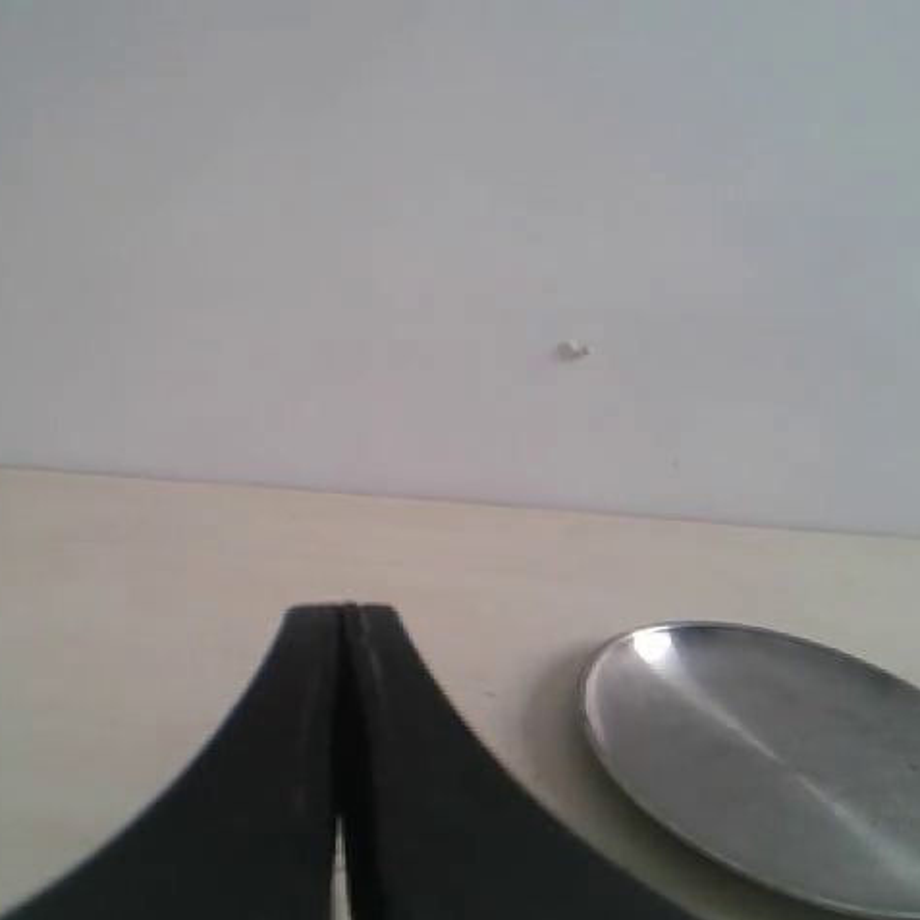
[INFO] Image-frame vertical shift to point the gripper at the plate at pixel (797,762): down
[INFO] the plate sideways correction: 22.0 cm to the right
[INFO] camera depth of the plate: 46.3 cm
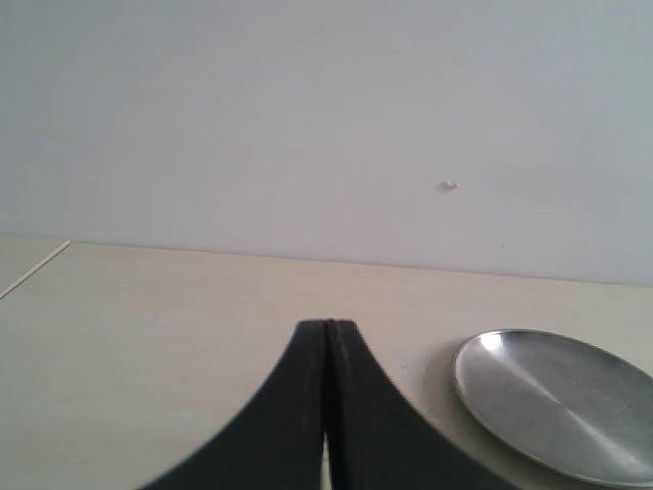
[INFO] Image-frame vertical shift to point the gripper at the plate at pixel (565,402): down
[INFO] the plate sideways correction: 21.9 cm to the right
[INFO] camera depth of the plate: 46.4 cm
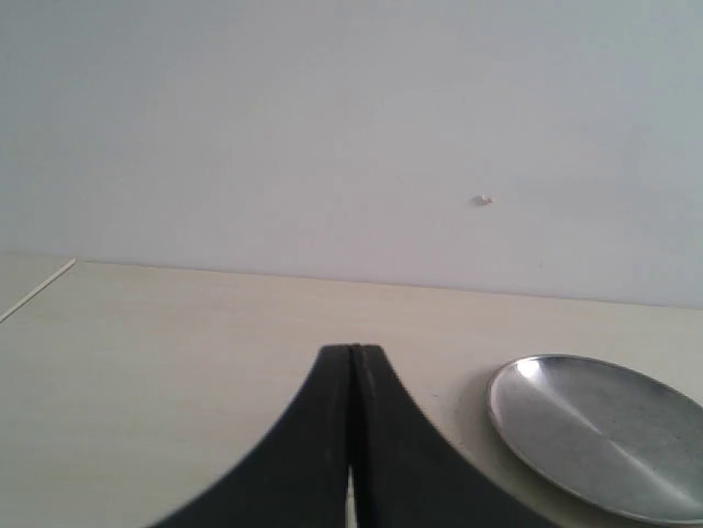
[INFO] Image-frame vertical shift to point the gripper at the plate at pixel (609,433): down
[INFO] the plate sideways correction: 21.9 cm to the right
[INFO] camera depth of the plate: 46.4 cm
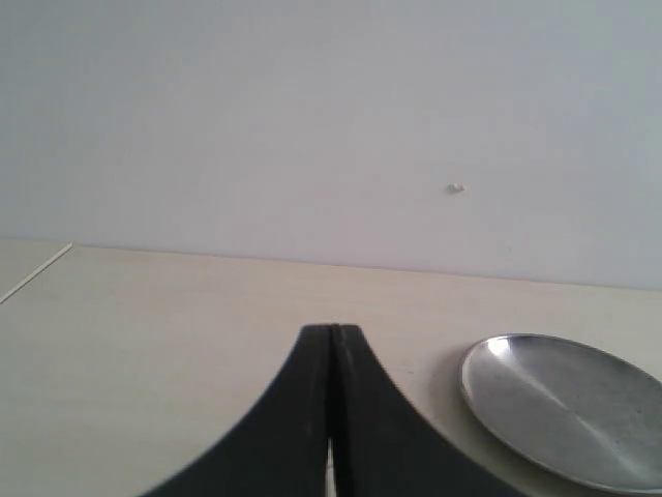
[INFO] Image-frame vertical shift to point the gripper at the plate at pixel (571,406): down
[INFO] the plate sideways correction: 21.8 cm to the right
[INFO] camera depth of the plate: 46.5 cm
